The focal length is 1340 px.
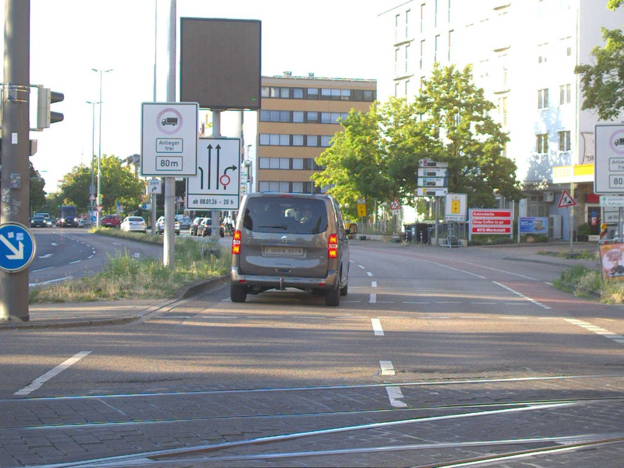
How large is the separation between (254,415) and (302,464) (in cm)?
220

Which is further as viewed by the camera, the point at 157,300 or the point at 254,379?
the point at 157,300

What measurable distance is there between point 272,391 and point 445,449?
3.34 m

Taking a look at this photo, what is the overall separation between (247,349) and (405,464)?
23.9 ft

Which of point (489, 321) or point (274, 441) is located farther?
point (489, 321)

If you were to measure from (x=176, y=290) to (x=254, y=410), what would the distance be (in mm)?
13235

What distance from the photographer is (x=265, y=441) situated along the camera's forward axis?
372 inches

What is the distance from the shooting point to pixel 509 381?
13172mm

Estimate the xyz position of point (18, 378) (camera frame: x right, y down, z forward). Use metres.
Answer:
(-2.77, 1.36, 12.63)

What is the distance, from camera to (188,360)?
1427cm

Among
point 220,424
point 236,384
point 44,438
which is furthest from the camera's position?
point 236,384

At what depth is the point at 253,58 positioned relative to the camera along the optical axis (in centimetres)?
4027

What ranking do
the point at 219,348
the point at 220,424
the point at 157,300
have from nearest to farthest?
the point at 220,424 < the point at 219,348 < the point at 157,300

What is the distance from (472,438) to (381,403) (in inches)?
72.4

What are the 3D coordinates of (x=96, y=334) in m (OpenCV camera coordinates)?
(-2.72, 1.26, 16.84)

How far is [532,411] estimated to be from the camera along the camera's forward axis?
37.1ft

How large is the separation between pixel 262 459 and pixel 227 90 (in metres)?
32.0

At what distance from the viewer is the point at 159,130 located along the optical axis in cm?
2889

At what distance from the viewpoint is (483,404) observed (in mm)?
11505

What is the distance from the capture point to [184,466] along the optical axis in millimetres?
8384

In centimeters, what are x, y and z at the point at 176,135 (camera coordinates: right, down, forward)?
(-292, -211, 2892)

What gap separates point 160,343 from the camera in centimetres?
1605
